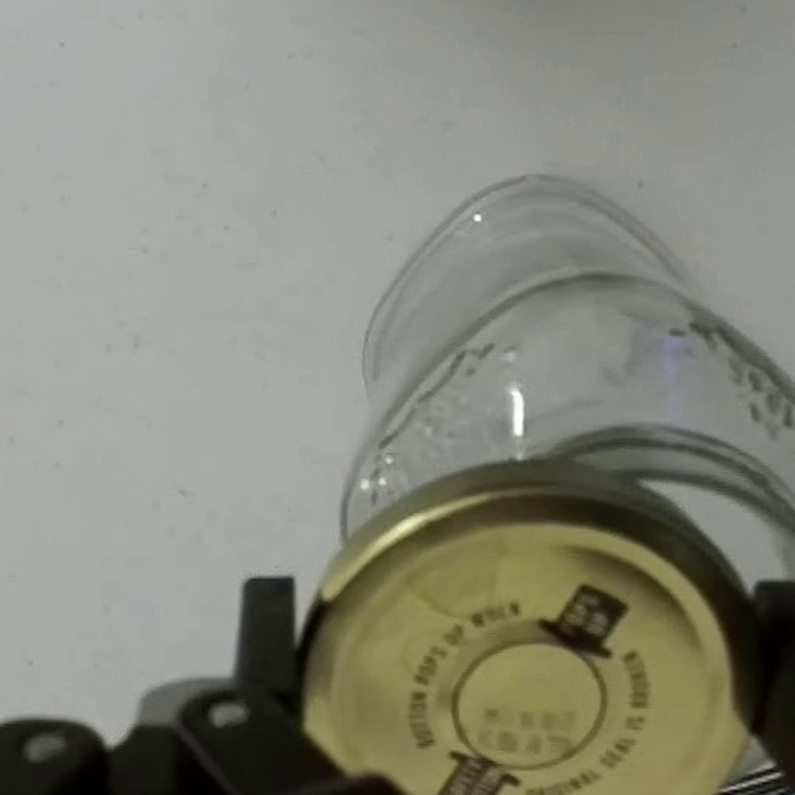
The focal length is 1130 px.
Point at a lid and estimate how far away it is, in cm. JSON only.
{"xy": [532, 617], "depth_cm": 16.0}
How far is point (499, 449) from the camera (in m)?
0.18
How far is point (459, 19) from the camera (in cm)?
28.8
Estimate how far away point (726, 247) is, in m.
0.30
